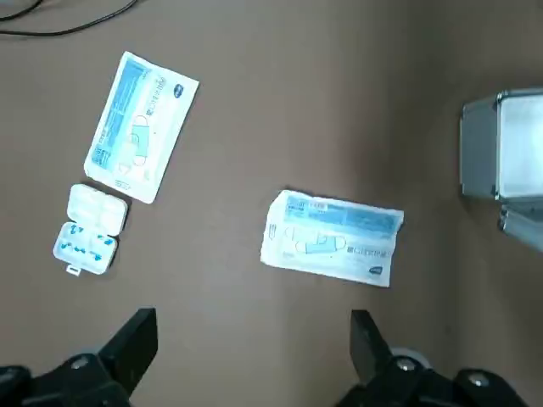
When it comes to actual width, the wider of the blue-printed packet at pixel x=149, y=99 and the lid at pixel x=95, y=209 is the blue-printed packet.
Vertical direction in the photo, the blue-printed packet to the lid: down.
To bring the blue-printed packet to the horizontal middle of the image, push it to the right.
